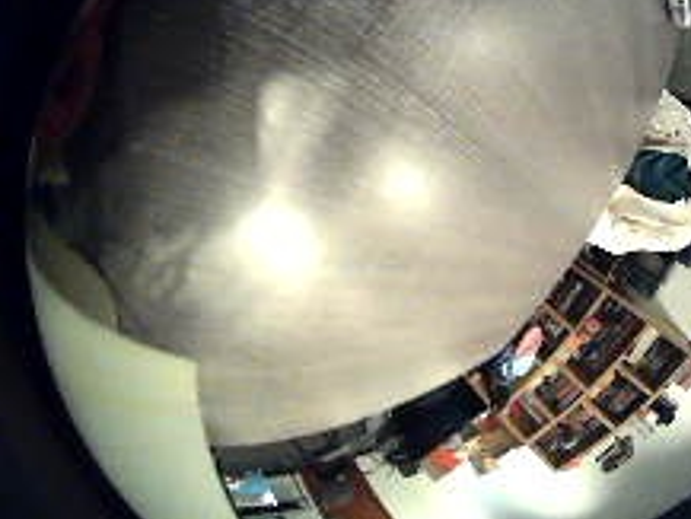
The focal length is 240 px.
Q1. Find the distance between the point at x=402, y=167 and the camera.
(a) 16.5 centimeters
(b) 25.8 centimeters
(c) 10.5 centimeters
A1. (c) 10.5 centimeters

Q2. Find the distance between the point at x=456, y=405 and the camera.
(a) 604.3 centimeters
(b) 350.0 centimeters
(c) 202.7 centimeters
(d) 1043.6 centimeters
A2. (c) 202.7 centimeters

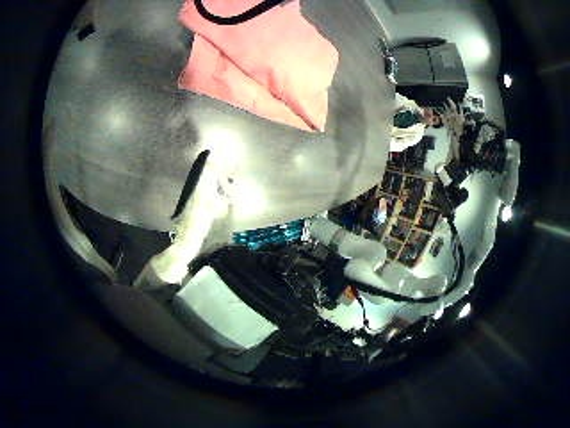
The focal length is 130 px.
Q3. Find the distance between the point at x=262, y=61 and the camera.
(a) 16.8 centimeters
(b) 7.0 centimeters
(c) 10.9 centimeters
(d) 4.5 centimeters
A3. (a) 16.8 centimeters

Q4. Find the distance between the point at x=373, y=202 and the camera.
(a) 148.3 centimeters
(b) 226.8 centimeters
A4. (a) 148.3 centimeters

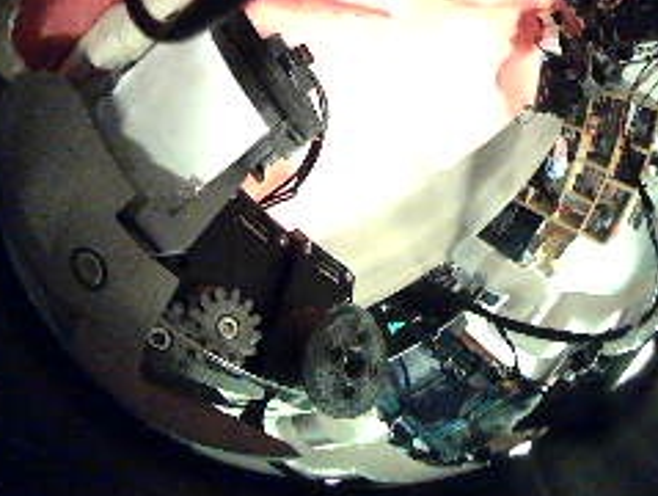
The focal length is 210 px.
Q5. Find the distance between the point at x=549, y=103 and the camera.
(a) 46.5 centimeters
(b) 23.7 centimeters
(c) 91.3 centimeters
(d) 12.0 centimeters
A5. (d) 12.0 centimeters

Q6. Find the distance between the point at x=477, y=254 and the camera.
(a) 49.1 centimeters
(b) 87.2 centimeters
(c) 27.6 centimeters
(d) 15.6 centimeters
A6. (a) 49.1 centimeters

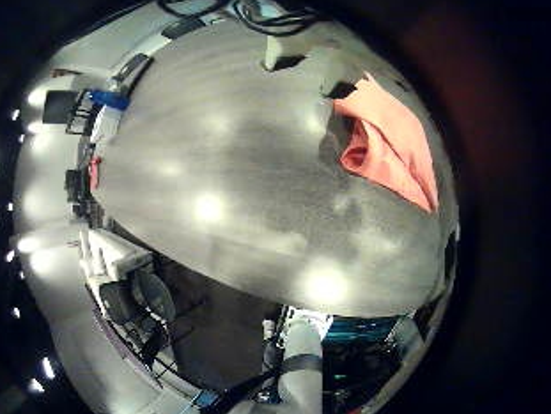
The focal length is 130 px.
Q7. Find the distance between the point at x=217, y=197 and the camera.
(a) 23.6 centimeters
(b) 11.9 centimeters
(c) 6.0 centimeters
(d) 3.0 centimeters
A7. (a) 23.6 centimeters

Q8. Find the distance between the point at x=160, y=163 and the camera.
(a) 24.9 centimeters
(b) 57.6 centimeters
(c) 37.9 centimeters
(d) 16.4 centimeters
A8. (a) 24.9 centimeters

